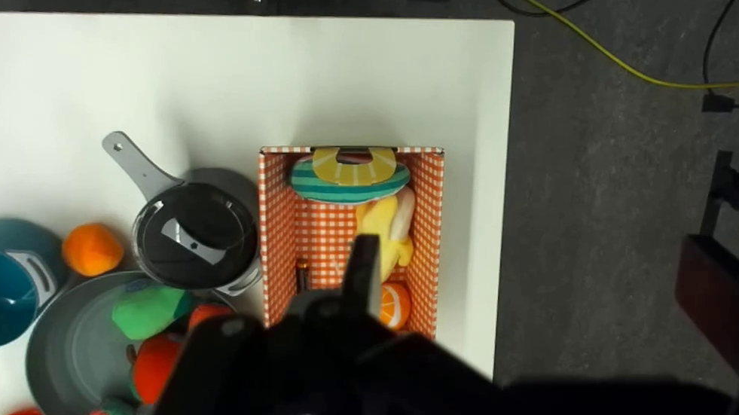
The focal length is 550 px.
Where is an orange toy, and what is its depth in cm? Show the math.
Pixel: (92, 251)
Edge pixels: (72, 231), (111, 270)
Apparent span = sqrt((111 - 72)**2 + (270 - 231)**2) = 55 px
Physical span ~ 5.6 cm
Depth = focal length * physical span / apparent span = 550 * 5.6 / 55 = 56.0 cm
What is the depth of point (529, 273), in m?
1.653
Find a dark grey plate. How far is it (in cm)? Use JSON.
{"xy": [78, 366], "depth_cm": 64.8}
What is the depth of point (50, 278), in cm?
54.1
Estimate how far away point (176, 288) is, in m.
0.559
